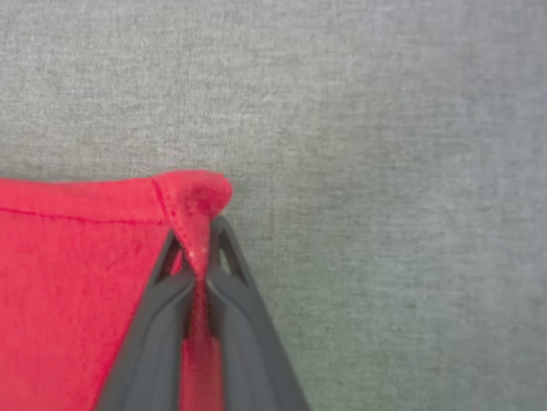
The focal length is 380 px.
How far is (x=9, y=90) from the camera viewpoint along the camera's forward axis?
0.453 ft

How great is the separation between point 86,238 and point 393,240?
10.6 cm

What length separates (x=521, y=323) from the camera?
13.9cm

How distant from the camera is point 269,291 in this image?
133mm

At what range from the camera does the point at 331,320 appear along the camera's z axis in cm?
13.4

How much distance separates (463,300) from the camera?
138mm

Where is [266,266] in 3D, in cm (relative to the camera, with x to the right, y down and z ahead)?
(-0.3, 2.1, 13.4)

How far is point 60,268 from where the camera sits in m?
0.12

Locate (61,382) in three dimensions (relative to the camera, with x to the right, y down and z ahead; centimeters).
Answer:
(-7.4, 6.3, 12.1)

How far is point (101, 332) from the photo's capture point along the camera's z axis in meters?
0.12

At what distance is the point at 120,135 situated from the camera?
13.7cm

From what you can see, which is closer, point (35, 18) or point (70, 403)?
point (70, 403)

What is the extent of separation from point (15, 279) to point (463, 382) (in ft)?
0.52

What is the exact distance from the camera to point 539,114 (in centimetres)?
14.7

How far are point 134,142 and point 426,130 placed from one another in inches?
4.12

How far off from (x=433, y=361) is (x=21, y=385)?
0.14 meters

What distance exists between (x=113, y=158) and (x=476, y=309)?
0.14 meters

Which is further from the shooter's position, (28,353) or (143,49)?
(143,49)

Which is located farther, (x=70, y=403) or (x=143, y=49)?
(x=143, y=49)

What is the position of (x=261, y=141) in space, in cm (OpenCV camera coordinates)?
(-0.5, -2.3, 14.0)

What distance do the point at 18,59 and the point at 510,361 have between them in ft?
0.70
